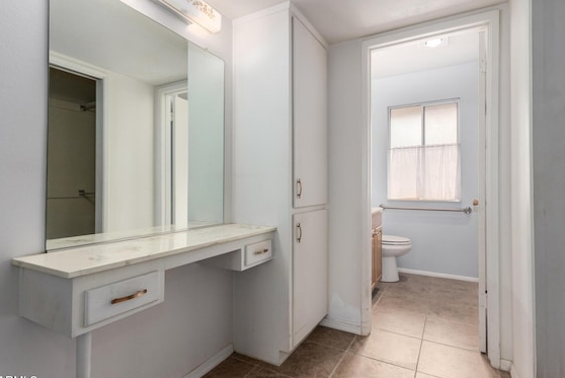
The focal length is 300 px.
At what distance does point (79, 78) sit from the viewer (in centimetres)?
127

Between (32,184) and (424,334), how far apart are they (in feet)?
8.23

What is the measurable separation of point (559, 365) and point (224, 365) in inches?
66.7

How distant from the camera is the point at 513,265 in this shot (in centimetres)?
170

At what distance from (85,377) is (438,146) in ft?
12.1

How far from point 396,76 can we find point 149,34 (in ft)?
9.93

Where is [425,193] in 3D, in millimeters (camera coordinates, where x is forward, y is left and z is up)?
(3537, -1730, -47)

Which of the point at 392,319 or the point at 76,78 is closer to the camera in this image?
the point at 76,78

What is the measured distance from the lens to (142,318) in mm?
1481

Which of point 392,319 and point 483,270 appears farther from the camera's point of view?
point 392,319

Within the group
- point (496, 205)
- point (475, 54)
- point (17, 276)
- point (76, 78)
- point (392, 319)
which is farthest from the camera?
point (475, 54)

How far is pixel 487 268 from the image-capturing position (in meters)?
1.91

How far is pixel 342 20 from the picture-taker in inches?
79.1

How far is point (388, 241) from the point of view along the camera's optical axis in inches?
128

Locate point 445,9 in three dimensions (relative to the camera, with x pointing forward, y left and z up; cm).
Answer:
(188, -106, 116)

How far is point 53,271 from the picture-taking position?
932 mm

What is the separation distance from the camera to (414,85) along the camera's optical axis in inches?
140

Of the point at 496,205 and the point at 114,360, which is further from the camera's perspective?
the point at 496,205

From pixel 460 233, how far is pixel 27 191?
12.2ft

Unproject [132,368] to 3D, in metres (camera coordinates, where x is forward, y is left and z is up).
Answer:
(1.43, 0.70, -0.84)

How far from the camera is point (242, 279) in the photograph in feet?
6.54

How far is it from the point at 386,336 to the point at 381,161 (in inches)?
87.3

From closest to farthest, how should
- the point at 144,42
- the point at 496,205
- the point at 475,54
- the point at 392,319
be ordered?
the point at 144,42, the point at 496,205, the point at 392,319, the point at 475,54
